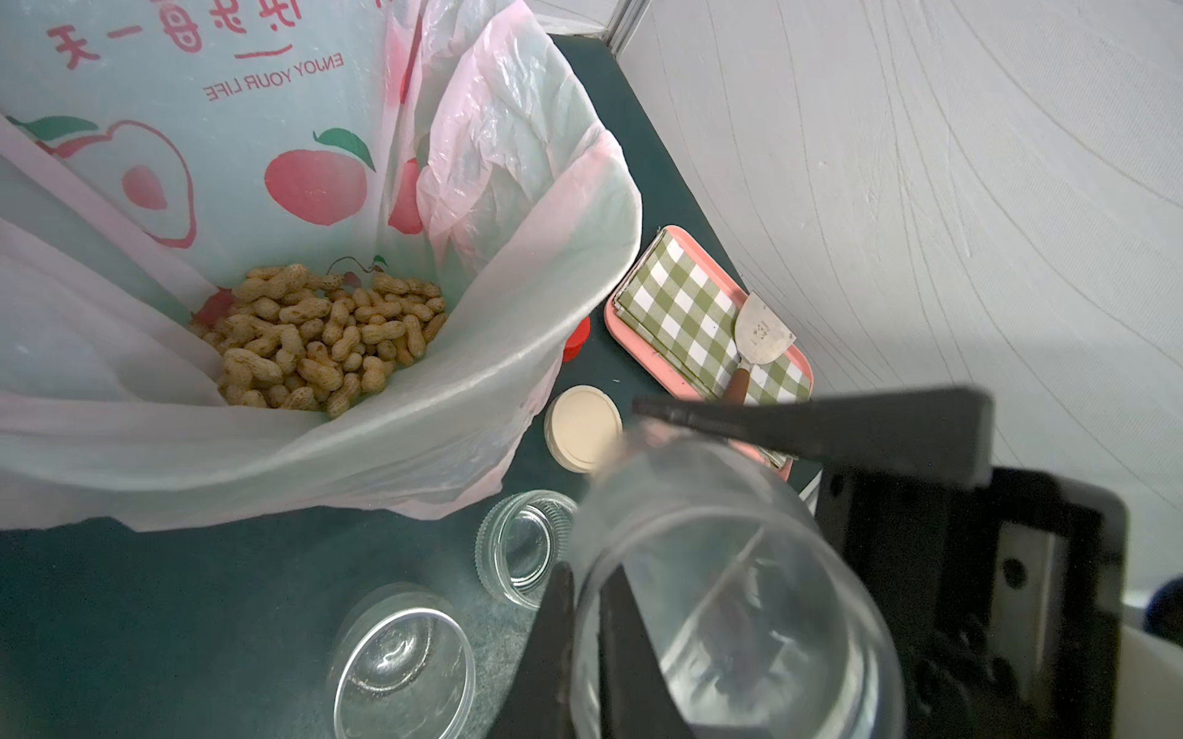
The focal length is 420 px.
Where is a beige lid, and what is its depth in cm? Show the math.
Location: (582, 428)
Opposite edges: (560, 464), (601, 390)
Size in the image = √((601 - 560)² + (464 - 390)²) = 85 px
Physical size ≈ 8.2 cm
Depth = focal length · physical size / size in the image = 420 · 8.2 / 85 = 40.5 cm
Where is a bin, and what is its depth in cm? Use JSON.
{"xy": [511, 357], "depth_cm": 13.3}
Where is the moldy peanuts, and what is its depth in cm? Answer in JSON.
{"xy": [319, 339], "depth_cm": 27.3}
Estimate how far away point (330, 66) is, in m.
0.218
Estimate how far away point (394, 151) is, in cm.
25.3
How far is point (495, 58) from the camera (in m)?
0.202
